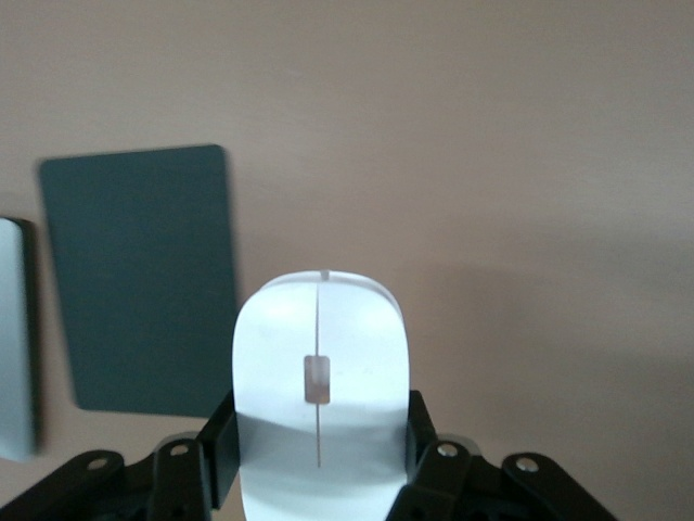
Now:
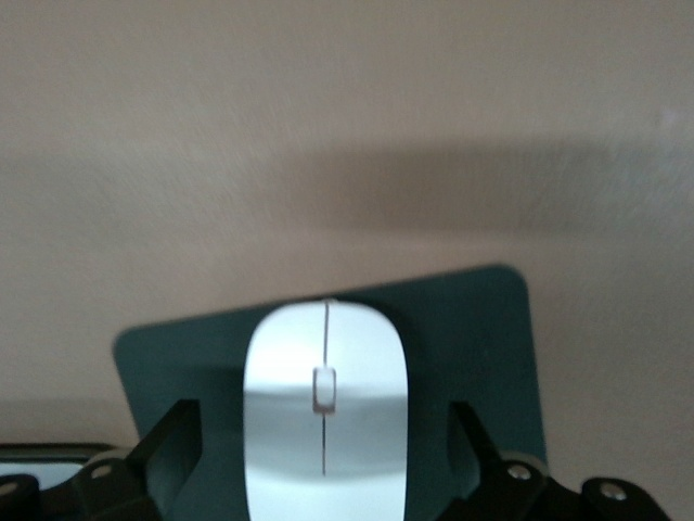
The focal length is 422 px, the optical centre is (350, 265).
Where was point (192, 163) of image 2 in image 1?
[77, 70]
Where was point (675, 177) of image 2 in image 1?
[301, 102]
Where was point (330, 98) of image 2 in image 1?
[141, 43]
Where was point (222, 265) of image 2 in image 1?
[87, 126]
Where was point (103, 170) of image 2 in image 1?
[36, 69]
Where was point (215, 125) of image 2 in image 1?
[88, 51]
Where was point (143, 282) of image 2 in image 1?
[50, 131]
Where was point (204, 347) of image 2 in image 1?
[75, 170]
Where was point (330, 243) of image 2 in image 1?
[137, 120]
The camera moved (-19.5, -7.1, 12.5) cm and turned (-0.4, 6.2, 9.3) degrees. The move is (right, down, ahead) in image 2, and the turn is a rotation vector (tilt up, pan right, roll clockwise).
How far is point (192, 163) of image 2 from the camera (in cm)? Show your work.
Match in image 1: (77, 70)
Lens distortion: small
Without the rotation = (77, 70) rotated by (0.4, -6.2, -9.3) degrees = (-26, 104)
Disparity in x = -26 - 192 = -218 px
Pixels from centre = -26 - 350 = -376 px
Depth = (focal length * move right - pixels from centre * move ahead) / disparity = (422 * (-19.5) - (-376) * 12.5) / (-218) = (-8229 - (-4700)) / (-218) = -3529 / (-218) = 16.2 cm
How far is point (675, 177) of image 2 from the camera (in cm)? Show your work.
Match in image 1: (301, 102)
Lens distortion: small
Without the rotation = (301, 102) rotated by (0.4, -6.2, -9.3) degrees = (227, 109)
Disparity in x = 227 - 675 = -448 px
Pixels from centre = 227 - 350 = -123 px
Depth = (focal length * move right - pixels from centre * move ahead) / disparity = (422 * (-19.5) - (-123) * 12.5) / (-448) = (-8229 - (-1537.5)) / (-448) = -6691.5 / (-448) = 14.9 cm
